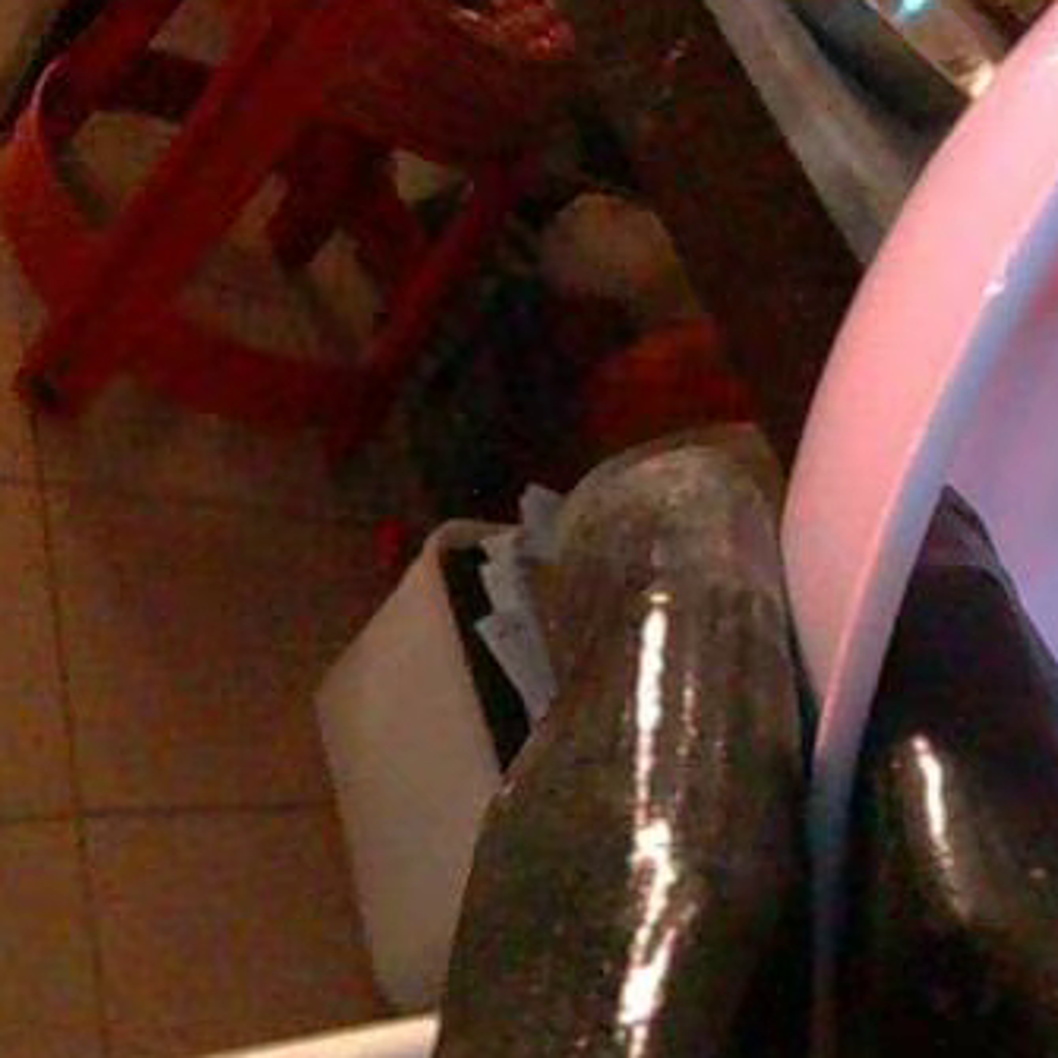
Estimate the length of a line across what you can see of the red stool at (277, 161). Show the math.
Actual size ≈ 36.0 cm
Endpoints: (81, 38), (461, 276)
Apparent size = √((461 − 81)² + (276 − 38)²) = 448 px
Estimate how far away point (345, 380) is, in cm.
105.0
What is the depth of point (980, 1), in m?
0.888
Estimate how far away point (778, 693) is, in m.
0.065
